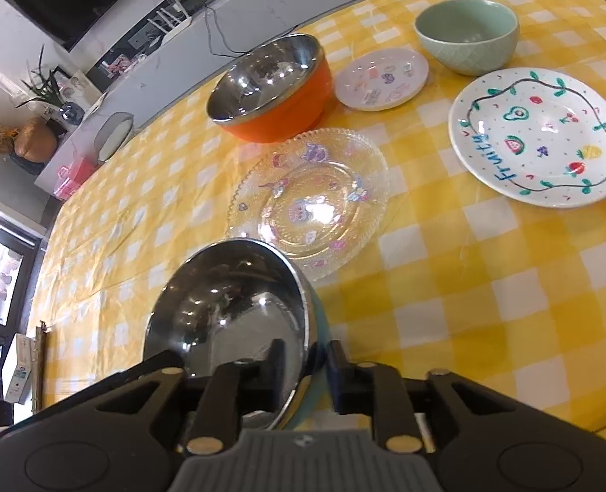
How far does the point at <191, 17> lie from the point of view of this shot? 136.5 cm
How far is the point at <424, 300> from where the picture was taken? 19.6 cm
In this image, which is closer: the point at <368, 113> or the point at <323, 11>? the point at <368, 113>
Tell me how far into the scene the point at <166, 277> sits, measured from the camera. 33.1 cm
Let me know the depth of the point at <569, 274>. 15.5 cm
